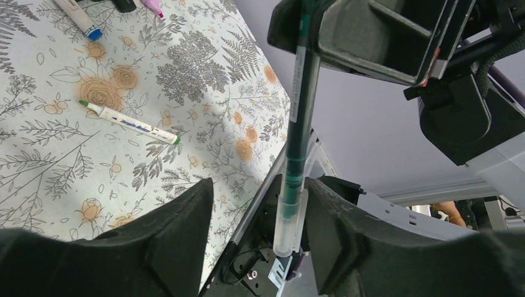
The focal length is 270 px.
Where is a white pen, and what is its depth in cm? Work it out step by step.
Position in the image: (127, 122)
Edges: (80, 103), (179, 141)
Apparent size = √((179 − 80)² + (141 − 103)²) = 106 px
Actual size ≈ 11.0 cm
Distance from the camera = focal length × actual size ÷ apparent size = 270 × 11.0 ÷ 106 = 28.0 cm
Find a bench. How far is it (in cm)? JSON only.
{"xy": [37, 154], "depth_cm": 22.5}
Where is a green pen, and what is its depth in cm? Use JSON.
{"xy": [301, 93], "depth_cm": 10.3}
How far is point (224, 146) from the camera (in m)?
0.406
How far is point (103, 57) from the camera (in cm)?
29.2
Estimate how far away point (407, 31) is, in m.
0.122
